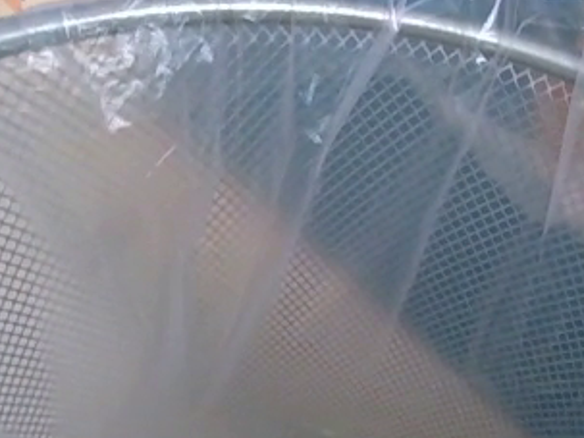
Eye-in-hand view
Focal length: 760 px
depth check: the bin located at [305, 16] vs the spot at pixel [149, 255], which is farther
the spot at pixel [149, 255]
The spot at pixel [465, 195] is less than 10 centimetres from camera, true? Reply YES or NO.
NO
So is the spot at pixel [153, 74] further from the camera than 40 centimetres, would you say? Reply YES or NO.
NO
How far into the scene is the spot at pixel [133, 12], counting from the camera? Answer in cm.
17.5 centimetres
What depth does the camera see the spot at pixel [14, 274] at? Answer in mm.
195 millimetres
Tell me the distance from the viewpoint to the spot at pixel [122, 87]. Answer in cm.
18.2 centimetres
